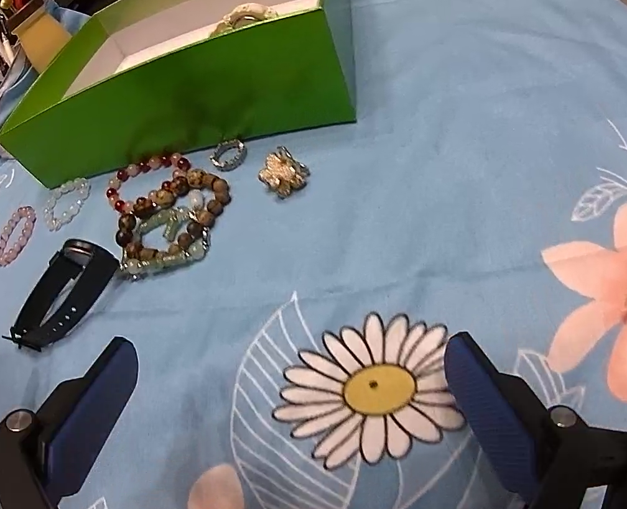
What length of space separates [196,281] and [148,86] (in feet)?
0.372

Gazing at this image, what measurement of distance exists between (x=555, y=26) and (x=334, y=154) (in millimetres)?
209

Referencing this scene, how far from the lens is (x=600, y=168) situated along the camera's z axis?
0.490ft

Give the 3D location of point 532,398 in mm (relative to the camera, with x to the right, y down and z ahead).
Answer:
(53, 35, 77)

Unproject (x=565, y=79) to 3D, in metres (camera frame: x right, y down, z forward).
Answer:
(0.159, -0.105, 0.182)

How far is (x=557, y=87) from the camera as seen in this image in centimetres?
18.1

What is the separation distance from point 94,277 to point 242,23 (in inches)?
8.49

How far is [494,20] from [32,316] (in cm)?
38.5

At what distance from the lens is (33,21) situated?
32.0 centimetres

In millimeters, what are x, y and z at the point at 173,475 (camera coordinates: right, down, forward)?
(-58, 96, 136)

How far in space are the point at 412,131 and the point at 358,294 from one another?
0.314 feet

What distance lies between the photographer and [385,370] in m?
0.139

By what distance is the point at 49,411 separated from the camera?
0.224 ft

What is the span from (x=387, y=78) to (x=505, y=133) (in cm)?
8.4

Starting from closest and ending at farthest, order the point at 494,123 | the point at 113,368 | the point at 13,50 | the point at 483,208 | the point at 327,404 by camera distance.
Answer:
1. the point at 113,368
2. the point at 327,404
3. the point at 483,208
4. the point at 494,123
5. the point at 13,50

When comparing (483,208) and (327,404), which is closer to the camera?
(327,404)

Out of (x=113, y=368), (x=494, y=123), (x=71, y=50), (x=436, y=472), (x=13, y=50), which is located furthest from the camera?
(x=13, y=50)

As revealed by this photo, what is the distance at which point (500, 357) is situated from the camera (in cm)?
12.8

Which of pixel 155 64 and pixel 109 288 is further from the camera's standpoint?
pixel 109 288

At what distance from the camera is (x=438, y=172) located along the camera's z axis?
17.6 centimetres

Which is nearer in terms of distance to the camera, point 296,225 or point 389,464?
point 389,464

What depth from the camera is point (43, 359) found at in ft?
0.610

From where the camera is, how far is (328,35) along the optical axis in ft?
0.521
